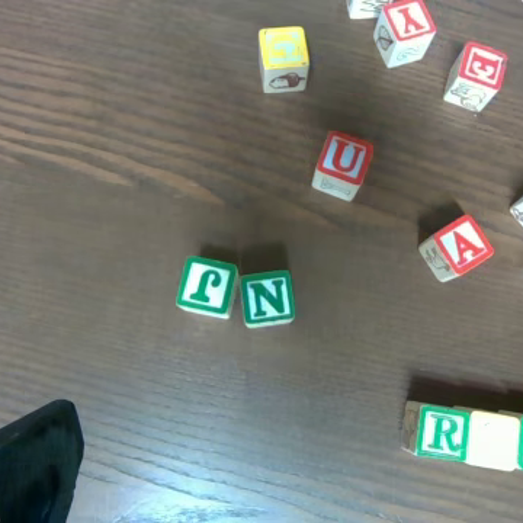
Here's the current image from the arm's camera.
how long is the green-edged cube at pixel <435, 438>

4.0 cm

the green-edged cube at pixel <435, 438> how wide

2.7 cm

Depth reading at the green-edged cube at pixel <435, 438>?

26.7 cm

Ignore everything else; how wide is the green-faced cube at pixel <208, 278>?

3.1 cm

